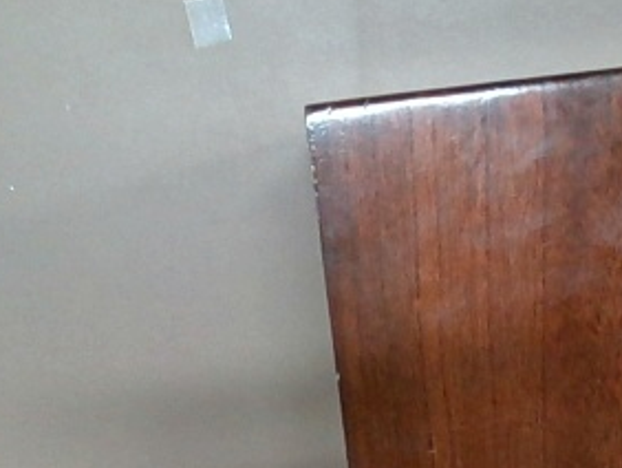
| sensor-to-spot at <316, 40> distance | 56 cm. |
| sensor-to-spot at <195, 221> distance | 56 cm. |
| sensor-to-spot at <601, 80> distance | 35 cm. |
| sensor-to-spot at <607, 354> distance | 36 cm. |
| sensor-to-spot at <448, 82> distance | 56 cm. |
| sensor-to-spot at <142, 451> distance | 58 cm. |
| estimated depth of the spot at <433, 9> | 55 cm. |
